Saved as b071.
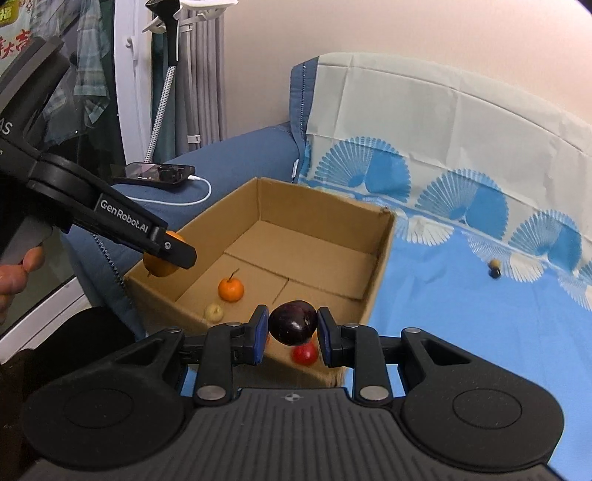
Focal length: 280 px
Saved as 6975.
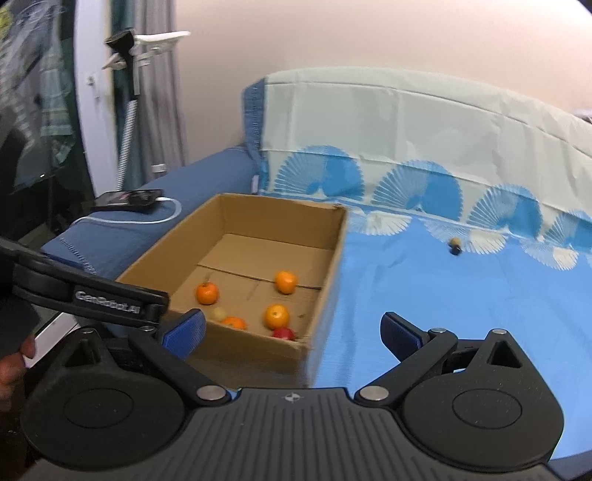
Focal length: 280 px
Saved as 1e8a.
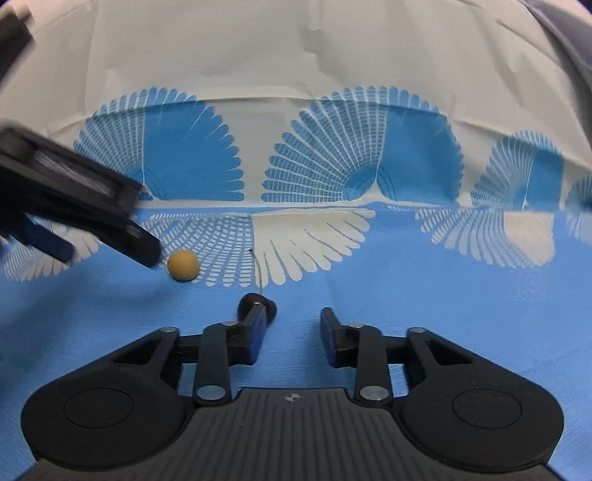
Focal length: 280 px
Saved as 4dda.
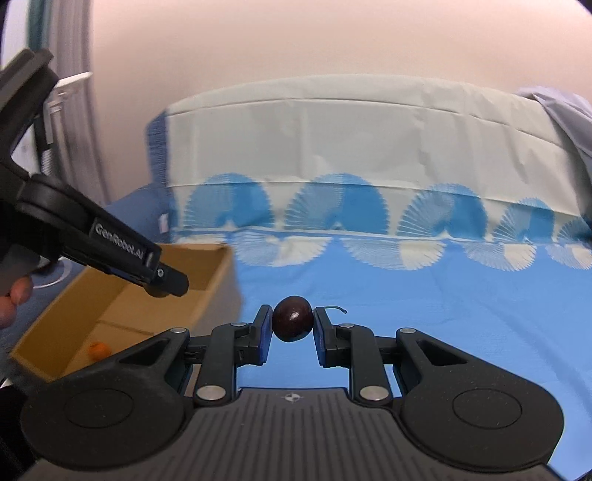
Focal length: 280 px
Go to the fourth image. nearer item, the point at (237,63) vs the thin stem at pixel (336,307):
The thin stem at pixel (336,307).
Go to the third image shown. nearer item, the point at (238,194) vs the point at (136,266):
The point at (136,266).
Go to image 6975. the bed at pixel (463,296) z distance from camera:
18.7 inches.
